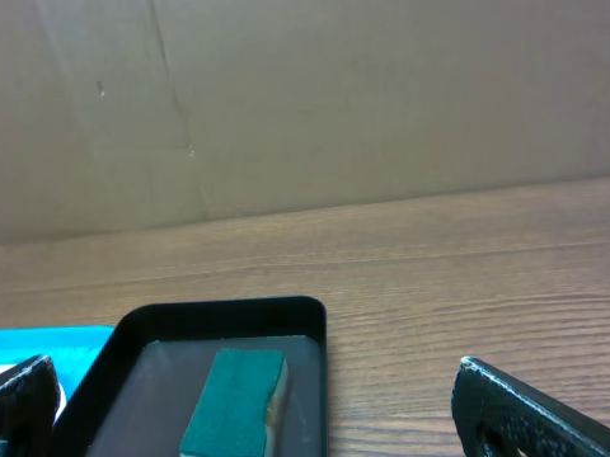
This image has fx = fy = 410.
Prompt: In the image, to point at the black tray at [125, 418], up or down for the end effector?
A) up
B) down
Response: B) down

Prompt: Would the gripper still be short of the green sponge after advancing 200 millimeters in the direction it points?
A) Yes
B) No
Response: B) No

Prompt: Find the gripper displacement, left-right and up-down in the camera view, that aligns it with the green sponge.
A) left: 12 millimeters, up: 157 millimeters
B) left: 12 millimeters, down: 157 millimeters
Response: B) left: 12 millimeters, down: 157 millimeters

Prompt: Depth to the black tray, please.
A) 322 millimeters
B) 150 millimeters
C) 690 millimeters
D) 1481 millimeters
Response: A) 322 millimeters

Prompt: How far sideways must you move the gripper to be aligned with the black tray?
A) right: 101 millimeters
B) left: 101 millimeters
Response: B) left: 101 millimeters

